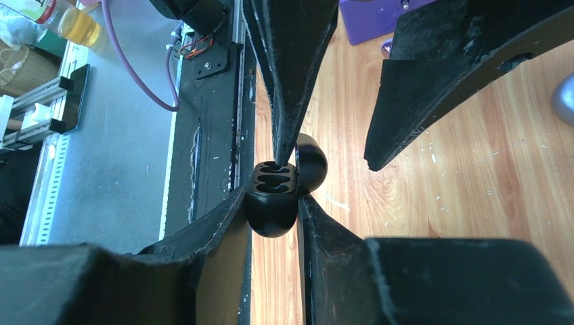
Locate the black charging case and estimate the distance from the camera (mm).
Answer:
(273, 198), 121 mm

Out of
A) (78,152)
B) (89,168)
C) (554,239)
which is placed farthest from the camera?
(78,152)

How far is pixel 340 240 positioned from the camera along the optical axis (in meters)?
0.081

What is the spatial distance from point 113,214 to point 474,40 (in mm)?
559

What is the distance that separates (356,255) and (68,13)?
2.912 ft

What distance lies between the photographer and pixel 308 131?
1.168ft

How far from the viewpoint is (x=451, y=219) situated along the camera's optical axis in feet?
0.859

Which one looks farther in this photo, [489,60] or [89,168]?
[89,168]

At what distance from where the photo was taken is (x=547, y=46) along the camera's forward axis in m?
0.085

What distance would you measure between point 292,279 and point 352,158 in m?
0.149

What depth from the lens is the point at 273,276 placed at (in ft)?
1.091

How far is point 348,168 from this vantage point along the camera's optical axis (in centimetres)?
32.1

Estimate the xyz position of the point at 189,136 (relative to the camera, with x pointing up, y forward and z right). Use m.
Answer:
(0.038, 0.453, -0.147)

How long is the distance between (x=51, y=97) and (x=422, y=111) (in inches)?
34.79

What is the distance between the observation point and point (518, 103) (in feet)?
0.846

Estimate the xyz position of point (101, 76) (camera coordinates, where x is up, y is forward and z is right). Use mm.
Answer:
(190, 646, -410)

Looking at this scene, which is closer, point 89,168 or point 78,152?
point 89,168

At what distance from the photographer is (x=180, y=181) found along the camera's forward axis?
1.437 feet
